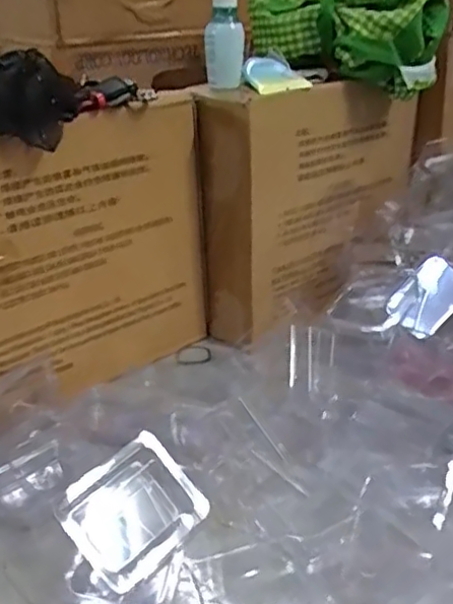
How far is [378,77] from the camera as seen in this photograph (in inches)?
26.85

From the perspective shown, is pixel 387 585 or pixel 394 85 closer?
pixel 387 585

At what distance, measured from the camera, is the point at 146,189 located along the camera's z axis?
0.64 m

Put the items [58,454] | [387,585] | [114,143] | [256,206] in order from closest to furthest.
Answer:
1. [387,585]
2. [58,454]
3. [114,143]
4. [256,206]

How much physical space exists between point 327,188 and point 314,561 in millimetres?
427

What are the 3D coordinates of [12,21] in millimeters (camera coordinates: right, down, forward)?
(-341, -447, 1028)

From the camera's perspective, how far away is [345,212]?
30.30 inches

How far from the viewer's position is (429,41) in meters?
0.66

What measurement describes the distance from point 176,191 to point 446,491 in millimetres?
379

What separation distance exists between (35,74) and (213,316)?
1.129 ft

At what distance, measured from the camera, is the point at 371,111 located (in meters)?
0.72

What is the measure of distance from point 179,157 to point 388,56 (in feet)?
0.76

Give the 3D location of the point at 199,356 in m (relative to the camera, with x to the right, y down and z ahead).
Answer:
(-0.031, 0.062, 0.723)

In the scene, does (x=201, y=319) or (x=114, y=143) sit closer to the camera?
(x=114, y=143)

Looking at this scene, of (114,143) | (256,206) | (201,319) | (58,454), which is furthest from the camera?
(201,319)

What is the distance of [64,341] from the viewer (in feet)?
2.08

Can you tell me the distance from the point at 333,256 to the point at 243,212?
156mm

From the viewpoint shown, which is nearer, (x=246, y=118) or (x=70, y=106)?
(x=70, y=106)

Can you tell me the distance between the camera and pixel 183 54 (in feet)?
2.83

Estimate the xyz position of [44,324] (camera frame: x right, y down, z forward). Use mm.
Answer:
(-175, 21, 610)

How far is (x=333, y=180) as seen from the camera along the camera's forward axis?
73.6 cm

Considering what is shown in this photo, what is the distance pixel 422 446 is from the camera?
527 millimetres

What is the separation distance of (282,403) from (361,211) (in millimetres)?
316
